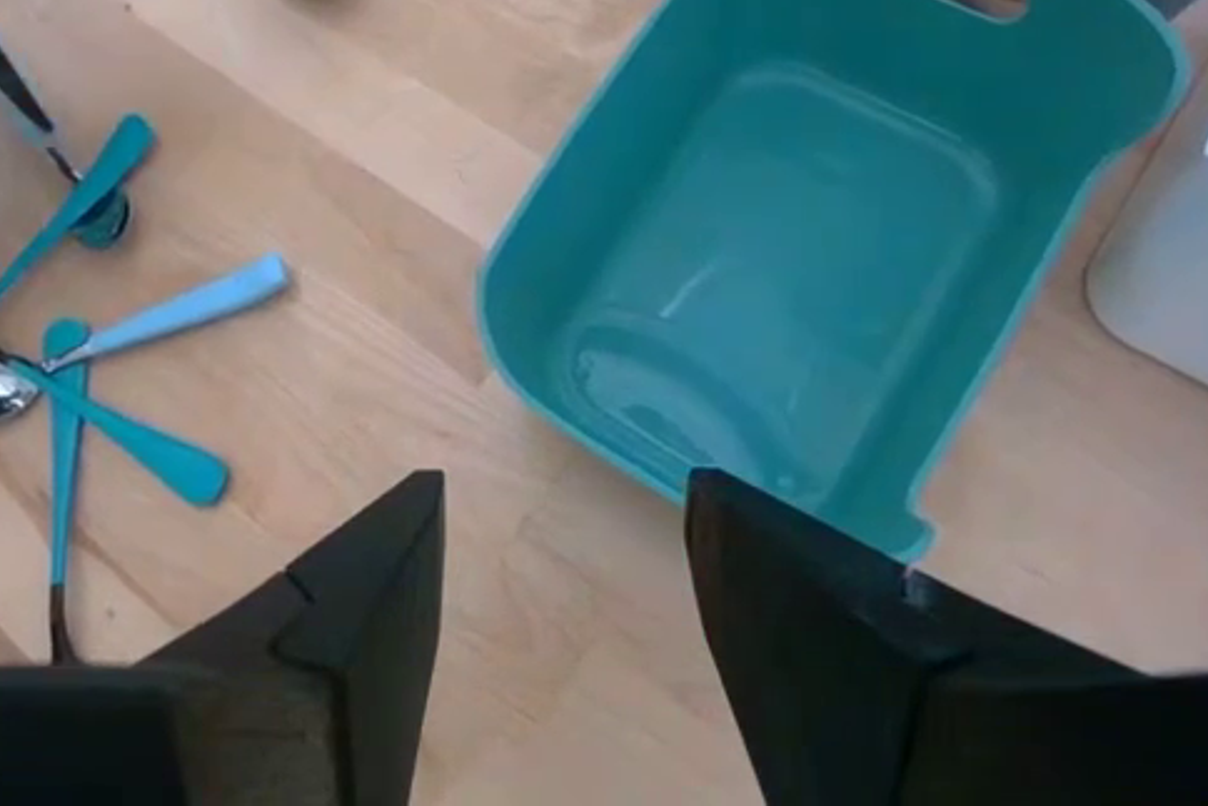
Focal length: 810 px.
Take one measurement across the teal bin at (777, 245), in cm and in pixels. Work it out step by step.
Physical size ~ 14.8 cm
Edges: (605, 80), (1019, 312)
Size in pixels = sqrt((1019 - 605)**2 + (312 - 80)**2) = 475 px
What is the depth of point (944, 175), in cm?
30.9
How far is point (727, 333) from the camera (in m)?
0.305
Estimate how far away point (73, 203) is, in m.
0.359
